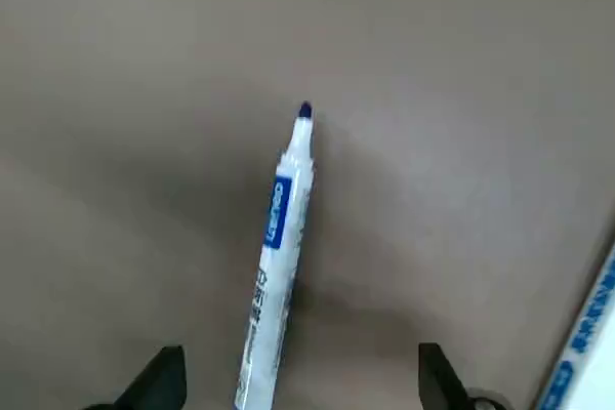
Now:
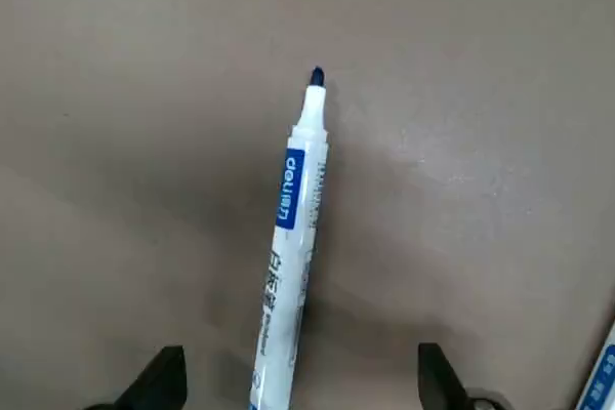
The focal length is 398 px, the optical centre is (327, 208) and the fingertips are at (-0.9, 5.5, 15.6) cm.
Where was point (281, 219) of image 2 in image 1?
[268, 239]
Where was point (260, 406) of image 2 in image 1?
out of view
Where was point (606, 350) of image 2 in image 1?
[560, 363]
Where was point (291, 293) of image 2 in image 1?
[276, 307]
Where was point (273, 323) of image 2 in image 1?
[258, 334]
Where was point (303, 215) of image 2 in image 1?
[289, 237]
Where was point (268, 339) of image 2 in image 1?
[253, 349]
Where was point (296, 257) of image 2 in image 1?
[281, 275]
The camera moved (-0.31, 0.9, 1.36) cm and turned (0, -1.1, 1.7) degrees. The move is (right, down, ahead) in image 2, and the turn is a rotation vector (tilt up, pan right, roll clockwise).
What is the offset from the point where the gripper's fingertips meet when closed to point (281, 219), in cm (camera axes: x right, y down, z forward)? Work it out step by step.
Same point in image 1: (268, 239)
Lens distortion: small
With the camera's turn undone = (268, 239) rotated by (0, 1.1, -1.7) degrees = (277, 241)
Shift in y = 241 - 219 = 22 px
Pixels from centre = 241 - 208 = 33 px
Depth = (focal length × move down - pixels from centre × move ahead) / shift = (398 × 0.9 - 33 × 1.36) / 22 = (358.2 - 44.88) / 22 = 313.32 / 22 = 14.2 cm
Right of the camera = (x - centre x) × depth / focal length = (281 - 327) × 14.2 / 398 = -1.6 cm
Down from the camera = (y - centre y) × depth / focal length = (219 - 208) × 14.2 / 398 = 0.4 cm
From the fingertips = (right, down, depth) - fingertips = (-1.6, 0.4, 14.2) - (-0.9, 5.5, 15.6) = (-0.7, -5.1, -1.4) cm
If I closed now, would that point be between the fingertips? no
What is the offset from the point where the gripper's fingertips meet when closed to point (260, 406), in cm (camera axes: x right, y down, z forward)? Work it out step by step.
Same point in image 1: out of view, so can't triangulate
Depth by eye ≈ 14.8 cm
Right of the camera = (x - centre x) × depth / focal length = (260 - 327) × 14.8 / 398 = -2.5 cm
Down from the camera = (y - centre y) × depth / focal length = (406 - 208) × 14.8 / 398 = 7.4 cm
From the fingertips = (right, down, depth) - fingertips = (-2.5, 7.4, 14.8) - (-0.9, 5.5, 15.6) = (-1.6, 1.9, -0.8) cm
If I closed now, would that point be between the fingertips? no
